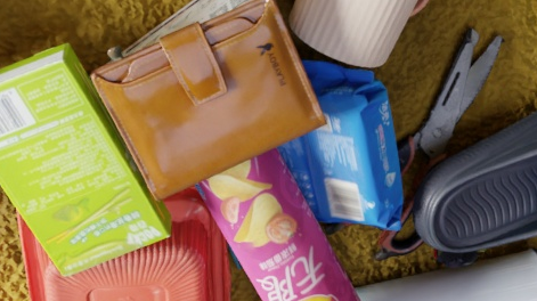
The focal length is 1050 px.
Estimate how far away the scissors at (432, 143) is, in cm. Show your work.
Opposite edges: (474, 28), (380, 257)
Actual size across the view ≈ 20.4 cm
Size in pixels = √((474 − 380)² + (257 − 28)²) = 248 px
Depth = focal length × actual size / size in pixels = 1050 × 20.4 / 248 = 86.4 cm
